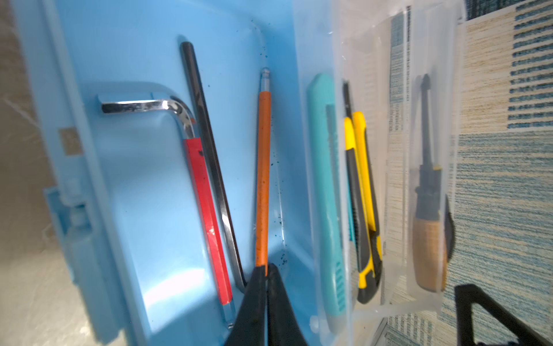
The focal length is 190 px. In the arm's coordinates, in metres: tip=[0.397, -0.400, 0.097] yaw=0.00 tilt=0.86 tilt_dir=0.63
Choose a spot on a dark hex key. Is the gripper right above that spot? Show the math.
Dark hex key: at (206, 135)
Where the gripper would land: (197, 238)
Gap right in the picture ≈ 0.004 m
Gap up in the picture ≈ 0.072 m
Picture right, in the arm's axes = (cos(yaw), sin(yaw)) = (cos(0.00), sin(0.00)) = (1.000, 0.000)
Picture up, in the arm's axes = (-sin(yaw), cos(yaw)) = (0.000, 1.000)
Move = gap right × picture right + gap up × picture up = 0.004 × (1.000, 0.000) + 0.072 × (0.000, 1.000) = (0.004, 0.072) m
Target = tip + move = (0.397, -0.400) + (0.004, 0.072) = (0.401, -0.328) m
Length of the move = √(0.004² + 0.072²) = 0.072 m
Lined up (within 0.02 m)? 0.072 ≥ 0.02, so no
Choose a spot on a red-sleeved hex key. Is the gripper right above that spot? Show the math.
Red-sleeved hex key: at (206, 210)
Where the gripper would land: (197, 238)
Gap right in the picture ≈ 0.004 m
Gap up in the picture ≈ 0.021 m
Picture right, in the arm's axes = (cos(yaw), sin(yaw)) = (cos(0.00), sin(0.00)) = (1.000, 0.000)
Picture up, in the arm's axes = (-sin(yaw), cos(yaw)) = (0.000, 1.000)
Move = gap right × picture right + gap up × picture up = 0.004 × (1.000, 0.000) + 0.021 × (0.000, 1.000) = (0.004, 0.021) m
Target = tip + move = (0.397, -0.400) + (0.004, 0.021) = (0.401, -0.379) m
Length of the move = √(0.004² + 0.021²) = 0.021 m
Lined up (within 0.02 m)? 0.021 ≥ 0.02, so no
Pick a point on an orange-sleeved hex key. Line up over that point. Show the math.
Orange-sleeved hex key: at (263, 179)
Where the gripper would land: (197, 238)
Gap right in the picture ≈ 0.061 m
Gap up in the picture ≈ 0.039 m
Picture right, in the arm's axes = (cos(yaw), sin(yaw)) = (cos(0.00), sin(0.00)) = (1.000, 0.000)
Picture up, in the arm's axes = (-sin(yaw), cos(yaw)) = (0.000, 1.000)
Move = gap right × picture right + gap up × picture up = 0.061 × (1.000, 0.000) + 0.039 × (0.000, 1.000) = (0.061, 0.039) m
Target = tip + move = (0.397, -0.400) + (0.061, 0.039) = (0.458, -0.361) m
Length of the move = √(0.061² + 0.039²) = 0.072 m
Lined up before moving (within 0.02 m)? 0.072 ≥ 0.02, so no
